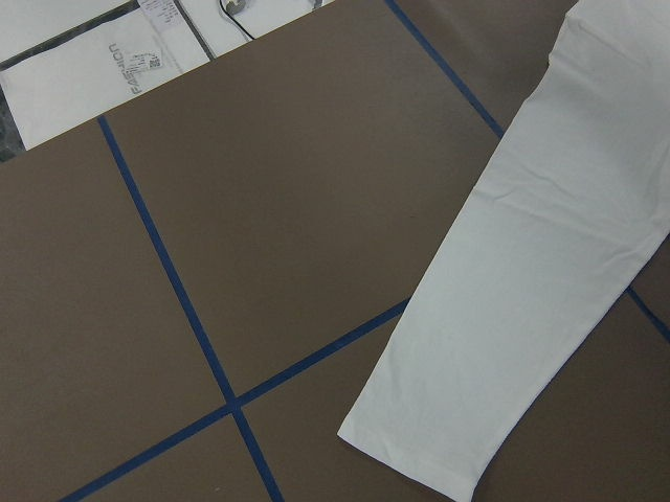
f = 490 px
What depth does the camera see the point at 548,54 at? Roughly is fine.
Approximately 59 centimeters.

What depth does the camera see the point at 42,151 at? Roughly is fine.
Approximately 60 centimeters.

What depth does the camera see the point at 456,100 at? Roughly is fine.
Approximately 58 centimeters.

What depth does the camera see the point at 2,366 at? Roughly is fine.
Approximately 51 centimeters.

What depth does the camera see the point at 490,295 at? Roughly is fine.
Approximately 50 centimeters.

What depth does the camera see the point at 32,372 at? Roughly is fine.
Approximately 50 centimeters.

